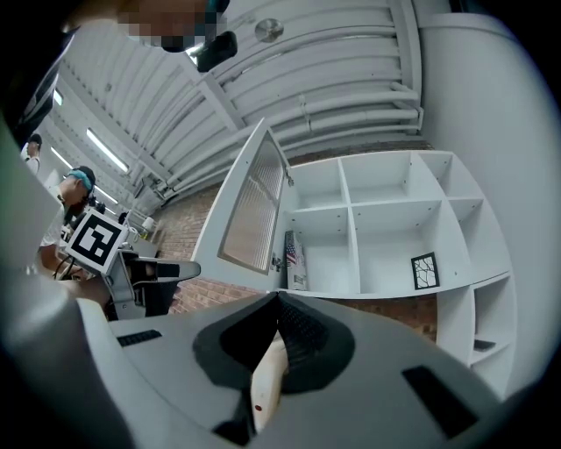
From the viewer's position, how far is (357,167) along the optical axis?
616 mm

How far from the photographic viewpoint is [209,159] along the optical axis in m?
1.449

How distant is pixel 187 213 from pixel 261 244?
71.30 inches

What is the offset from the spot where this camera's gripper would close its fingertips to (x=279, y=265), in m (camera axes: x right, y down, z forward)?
(0.001, 0.098, 0.381)

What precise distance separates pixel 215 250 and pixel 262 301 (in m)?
0.198

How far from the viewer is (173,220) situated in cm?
178.1

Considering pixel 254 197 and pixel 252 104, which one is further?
pixel 252 104

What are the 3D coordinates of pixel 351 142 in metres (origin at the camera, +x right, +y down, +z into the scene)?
(0.681, -0.805, 1.072)

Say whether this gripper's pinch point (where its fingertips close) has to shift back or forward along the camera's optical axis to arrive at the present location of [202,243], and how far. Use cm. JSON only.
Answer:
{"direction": "forward", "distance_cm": 12.2}

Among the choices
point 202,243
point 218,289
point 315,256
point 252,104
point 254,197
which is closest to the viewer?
point 202,243

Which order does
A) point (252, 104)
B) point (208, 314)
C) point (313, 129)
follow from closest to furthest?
point (208, 314)
point (313, 129)
point (252, 104)

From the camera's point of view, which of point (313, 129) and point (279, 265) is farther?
point (313, 129)

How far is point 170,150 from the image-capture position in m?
1.617

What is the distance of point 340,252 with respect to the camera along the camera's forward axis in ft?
1.960

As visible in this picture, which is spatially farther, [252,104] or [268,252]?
[252,104]

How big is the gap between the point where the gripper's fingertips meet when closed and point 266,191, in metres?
0.394

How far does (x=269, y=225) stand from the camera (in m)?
0.455

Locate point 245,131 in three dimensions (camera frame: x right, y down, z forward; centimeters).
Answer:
(-32.7, -88.3, 106.4)

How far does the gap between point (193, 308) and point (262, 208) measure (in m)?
1.041

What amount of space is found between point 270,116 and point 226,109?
0.476 meters

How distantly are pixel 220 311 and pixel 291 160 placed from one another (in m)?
1.434

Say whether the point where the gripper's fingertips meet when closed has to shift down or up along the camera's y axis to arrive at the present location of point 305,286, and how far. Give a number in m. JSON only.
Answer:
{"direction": "down", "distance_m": 0.214}

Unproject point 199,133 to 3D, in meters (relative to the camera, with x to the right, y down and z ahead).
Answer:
(-1.099, -1.239, 1.409)

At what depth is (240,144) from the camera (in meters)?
1.315

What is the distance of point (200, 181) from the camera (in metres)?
1.620

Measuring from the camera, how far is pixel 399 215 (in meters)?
0.439

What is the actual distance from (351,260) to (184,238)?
168.0cm
